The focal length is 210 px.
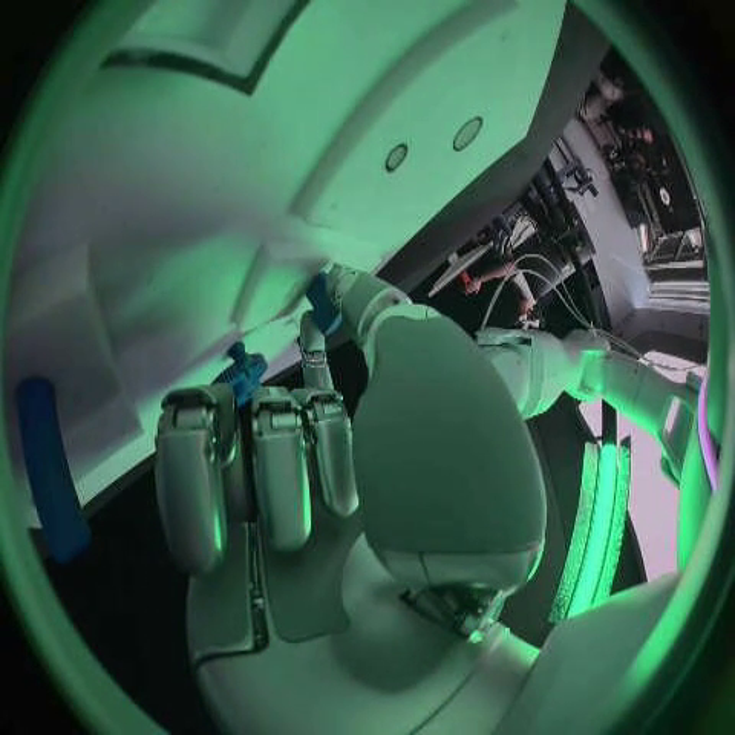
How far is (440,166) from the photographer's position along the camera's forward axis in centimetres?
9.8

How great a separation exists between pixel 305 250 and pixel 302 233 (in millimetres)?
10

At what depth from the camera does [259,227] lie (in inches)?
2.70

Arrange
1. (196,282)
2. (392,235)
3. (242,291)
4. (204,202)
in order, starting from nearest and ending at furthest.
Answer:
(204,202) → (196,282) → (242,291) → (392,235)

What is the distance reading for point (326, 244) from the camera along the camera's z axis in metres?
0.107

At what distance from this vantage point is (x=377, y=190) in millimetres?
89

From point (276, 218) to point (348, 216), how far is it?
0.125ft

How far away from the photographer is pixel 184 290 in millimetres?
62

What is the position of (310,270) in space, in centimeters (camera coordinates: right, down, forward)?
(-3.1, -4.6, 11.4)

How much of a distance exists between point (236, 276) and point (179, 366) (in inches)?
2.44

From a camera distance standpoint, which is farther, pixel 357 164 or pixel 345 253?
pixel 345 253

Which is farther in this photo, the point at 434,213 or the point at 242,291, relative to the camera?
the point at 434,213

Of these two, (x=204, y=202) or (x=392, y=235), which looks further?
(x=392, y=235)

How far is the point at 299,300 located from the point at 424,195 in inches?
4.27

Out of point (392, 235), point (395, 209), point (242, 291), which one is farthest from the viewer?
point (392, 235)

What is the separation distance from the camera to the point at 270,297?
10.5 cm

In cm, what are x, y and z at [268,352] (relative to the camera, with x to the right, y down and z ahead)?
(-9.4, -1.2, 19.6)

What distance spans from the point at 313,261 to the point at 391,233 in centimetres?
7.4

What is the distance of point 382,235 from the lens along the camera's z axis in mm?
140

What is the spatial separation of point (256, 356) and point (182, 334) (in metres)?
0.090

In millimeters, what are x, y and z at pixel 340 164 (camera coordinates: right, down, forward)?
(-8, -60, 62)

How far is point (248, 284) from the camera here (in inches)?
3.51

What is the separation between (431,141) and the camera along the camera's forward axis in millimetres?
74
